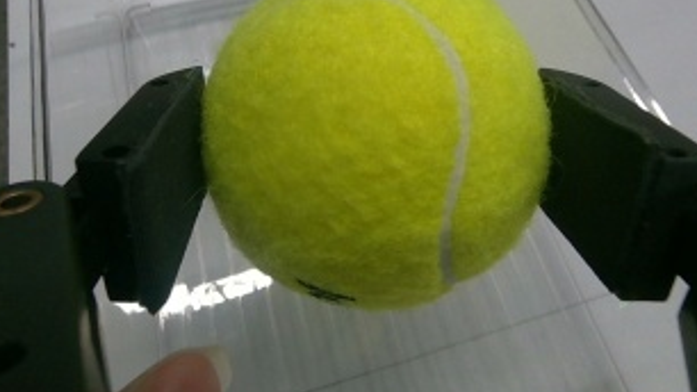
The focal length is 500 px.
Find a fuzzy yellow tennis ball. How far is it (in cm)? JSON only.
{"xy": [374, 115], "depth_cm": 8.0}
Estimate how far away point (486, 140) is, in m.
0.083
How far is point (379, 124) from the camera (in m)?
0.080
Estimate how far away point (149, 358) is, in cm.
17.1
